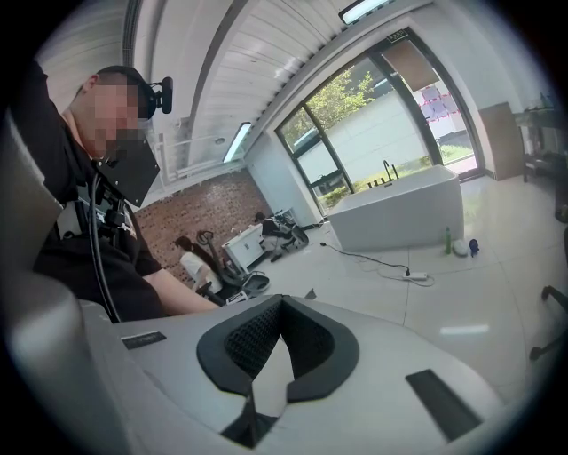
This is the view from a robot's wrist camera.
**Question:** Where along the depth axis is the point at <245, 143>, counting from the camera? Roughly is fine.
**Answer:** about 528cm

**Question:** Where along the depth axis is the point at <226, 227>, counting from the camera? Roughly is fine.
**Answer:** about 530cm

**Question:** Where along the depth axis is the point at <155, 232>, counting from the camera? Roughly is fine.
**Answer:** about 372cm

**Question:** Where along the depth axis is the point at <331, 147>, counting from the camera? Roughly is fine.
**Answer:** about 381cm

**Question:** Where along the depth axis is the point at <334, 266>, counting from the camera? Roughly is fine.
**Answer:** about 248cm

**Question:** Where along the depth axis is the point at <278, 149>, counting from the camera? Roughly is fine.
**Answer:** about 473cm

